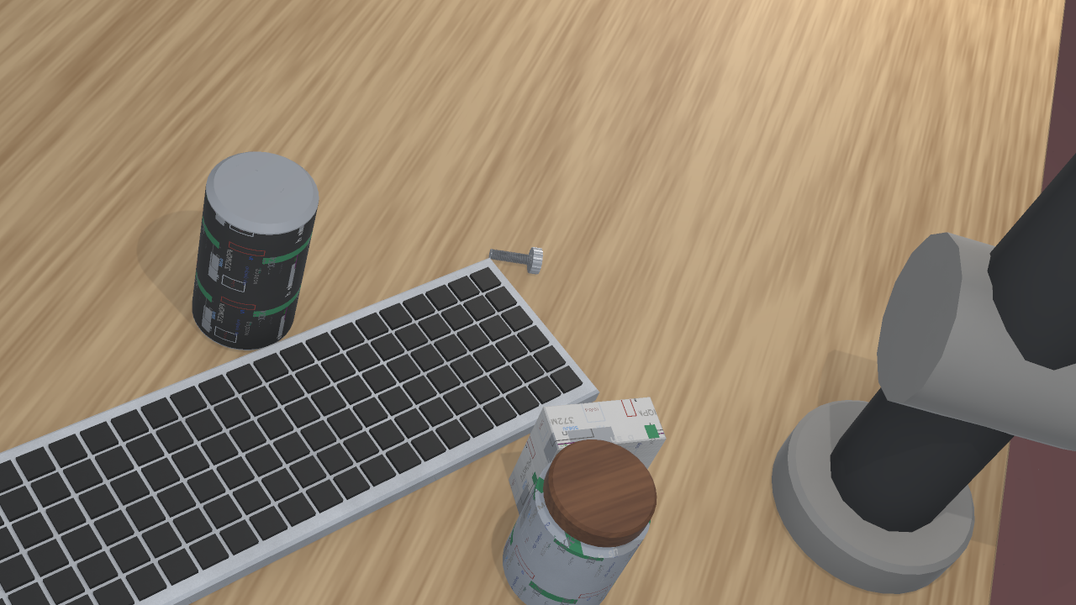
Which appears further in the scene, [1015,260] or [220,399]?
[220,399]

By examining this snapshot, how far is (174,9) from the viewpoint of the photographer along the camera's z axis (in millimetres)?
1046

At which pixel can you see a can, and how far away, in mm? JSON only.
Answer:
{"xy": [253, 249], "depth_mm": 783}

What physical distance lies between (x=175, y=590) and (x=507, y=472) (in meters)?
0.22

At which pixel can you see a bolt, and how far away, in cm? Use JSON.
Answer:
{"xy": [519, 258], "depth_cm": 96.2}

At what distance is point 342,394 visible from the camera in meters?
0.84

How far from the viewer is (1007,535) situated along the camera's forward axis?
6.966 feet

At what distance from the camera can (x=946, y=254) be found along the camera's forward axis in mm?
755

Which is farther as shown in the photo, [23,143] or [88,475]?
[23,143]

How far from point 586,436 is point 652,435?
0.04 metres

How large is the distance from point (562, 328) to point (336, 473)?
214mm

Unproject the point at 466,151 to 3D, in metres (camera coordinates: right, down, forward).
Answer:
(-0.055, -0.116, 1.034)

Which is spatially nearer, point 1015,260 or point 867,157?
point 1015,260

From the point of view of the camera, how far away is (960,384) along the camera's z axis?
0.73m

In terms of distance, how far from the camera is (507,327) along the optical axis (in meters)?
0.91

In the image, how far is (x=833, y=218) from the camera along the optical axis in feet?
3.61

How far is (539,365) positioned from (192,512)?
25.2 centimetres

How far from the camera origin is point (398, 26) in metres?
1.11

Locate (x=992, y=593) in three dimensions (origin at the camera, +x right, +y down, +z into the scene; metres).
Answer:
(0.693, 0.444, 2.043)
